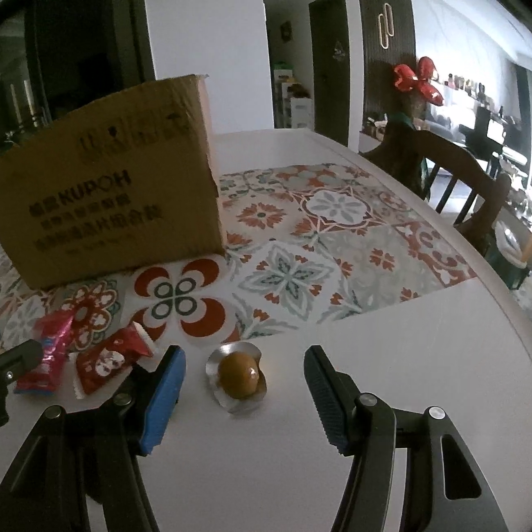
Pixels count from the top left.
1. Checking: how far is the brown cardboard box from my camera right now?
About 161 millimeters
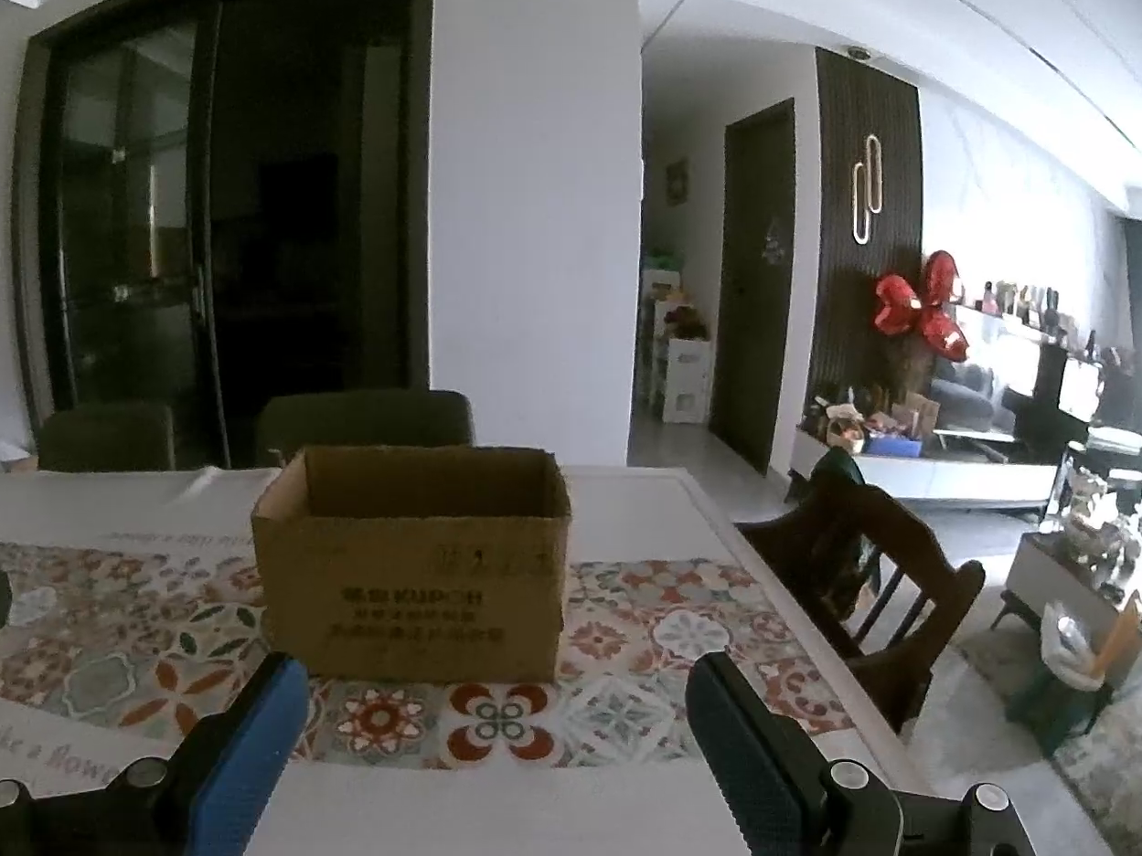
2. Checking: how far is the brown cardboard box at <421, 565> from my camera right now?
About 393 millimeters
